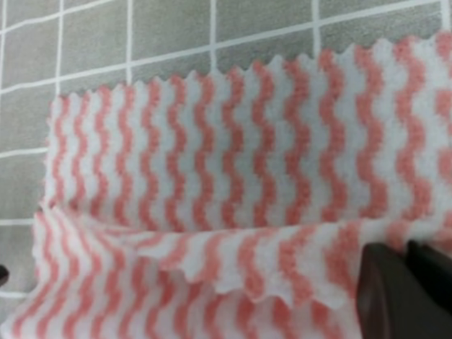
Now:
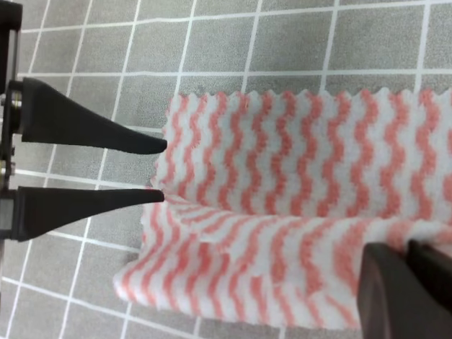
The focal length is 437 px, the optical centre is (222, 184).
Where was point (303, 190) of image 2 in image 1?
[207, 188]
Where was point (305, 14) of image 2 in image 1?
out of view
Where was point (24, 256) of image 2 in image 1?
out of view
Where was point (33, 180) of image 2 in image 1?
out of view
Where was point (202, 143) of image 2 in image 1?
[90, 150]
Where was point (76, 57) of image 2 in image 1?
out of view
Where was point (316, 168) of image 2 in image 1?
[218, 159]
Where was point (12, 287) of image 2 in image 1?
out of view
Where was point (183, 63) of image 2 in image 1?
[59, 66]
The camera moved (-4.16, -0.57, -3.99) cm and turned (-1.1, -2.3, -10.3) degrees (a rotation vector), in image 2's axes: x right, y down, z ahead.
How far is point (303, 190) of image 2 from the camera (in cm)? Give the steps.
Same point in image 1: (207, 188)
Lens distortion: small
Without the rotation = (207, 188) rotated by (1.1, 2.3, 10.3) degrees = (225, 178)
Shift in x = 225 − 303 = -78 px
Pixels from centre = 225 − 222 = 3 px
Depth = (focal length × move right − pixels from centre × move ahead) ÷ shift = (437 × (-4.16) − 3 × (-3.99)) ÷ (-78) = (-1817.92 − (-11.97)) ÷ (-78) = -1805.95 ÷ (-78) = 23.2 cm
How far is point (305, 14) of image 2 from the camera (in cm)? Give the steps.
Same point in image 1: out of view, so can't triangulate
Depth by eye ≈ 25.7 cm
